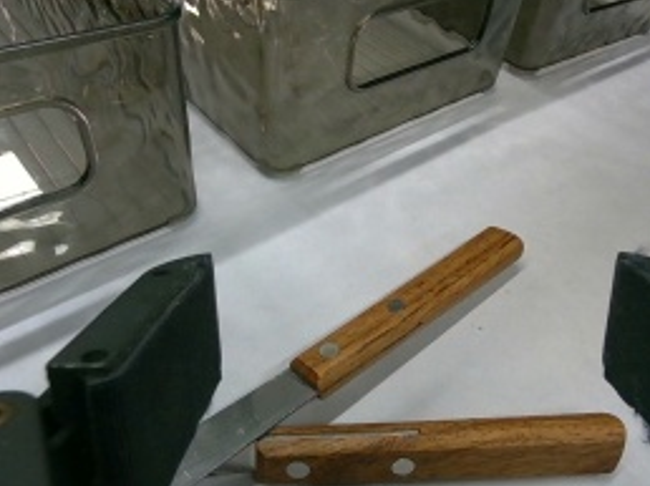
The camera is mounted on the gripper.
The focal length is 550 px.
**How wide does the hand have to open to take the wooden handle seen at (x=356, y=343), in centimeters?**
1.4

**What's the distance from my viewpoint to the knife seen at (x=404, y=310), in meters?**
0.168

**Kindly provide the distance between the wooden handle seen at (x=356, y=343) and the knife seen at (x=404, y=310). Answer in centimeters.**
2.0

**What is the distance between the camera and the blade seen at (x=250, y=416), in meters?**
0.140

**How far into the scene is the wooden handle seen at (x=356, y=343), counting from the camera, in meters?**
0.157

